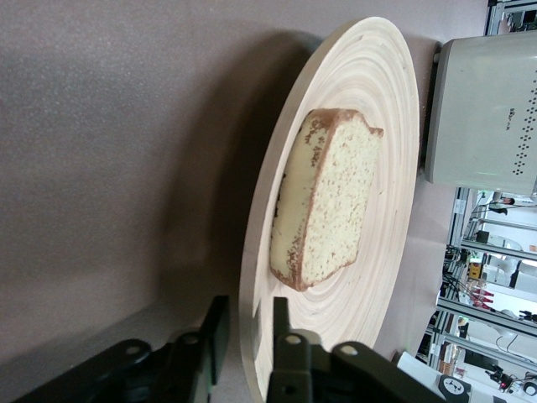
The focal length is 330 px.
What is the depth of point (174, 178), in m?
0.15
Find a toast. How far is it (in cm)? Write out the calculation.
Location: (326, 201)
Edges: (302, 290), (343, 109)
Apparent size = √((343 − 302)² + (290 − 109)²) = 186 px
Actual size ≈ 10.0 cm
Distance from the camera = focal length × actual size ÷ apparent size = 330 × 10.0 ÷ 186 = 17.7 cm
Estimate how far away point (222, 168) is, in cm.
17.2
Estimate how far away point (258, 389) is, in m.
0.15
